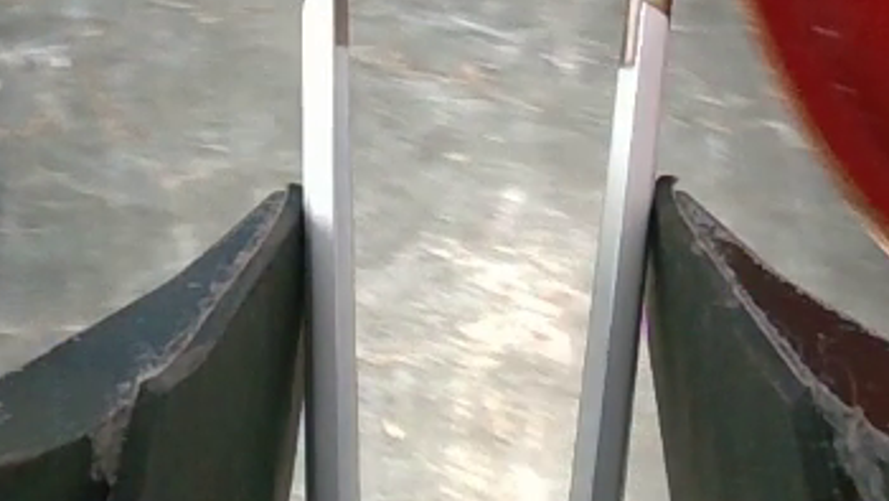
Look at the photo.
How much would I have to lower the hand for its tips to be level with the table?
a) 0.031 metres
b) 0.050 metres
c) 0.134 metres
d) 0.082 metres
c)
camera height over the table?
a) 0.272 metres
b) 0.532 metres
a)
